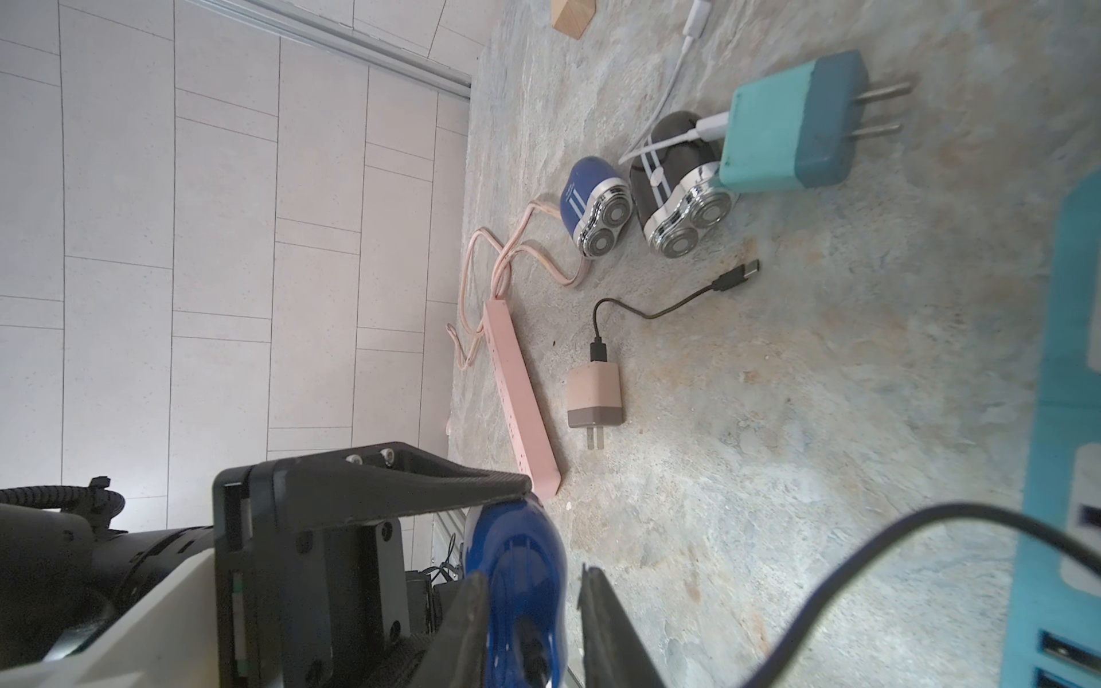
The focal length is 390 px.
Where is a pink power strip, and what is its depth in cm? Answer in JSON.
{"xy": [537, 462], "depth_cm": 36.3}
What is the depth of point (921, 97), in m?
0.15
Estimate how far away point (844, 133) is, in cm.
15.3
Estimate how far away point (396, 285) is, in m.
0.73
